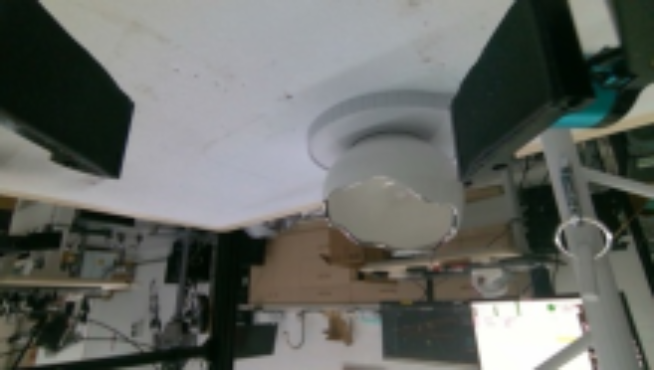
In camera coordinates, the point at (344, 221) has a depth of 0.4 m.
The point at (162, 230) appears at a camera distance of 3.6 m.
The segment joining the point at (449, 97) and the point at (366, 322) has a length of 3.2 m.
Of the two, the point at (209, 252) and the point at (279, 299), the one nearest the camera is the point at (279, 299).
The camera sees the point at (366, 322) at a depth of 3.2 m.
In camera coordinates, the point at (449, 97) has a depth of 0.3 m.
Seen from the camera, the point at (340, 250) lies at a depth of 2.2 m.
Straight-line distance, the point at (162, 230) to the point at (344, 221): 3.8 m.
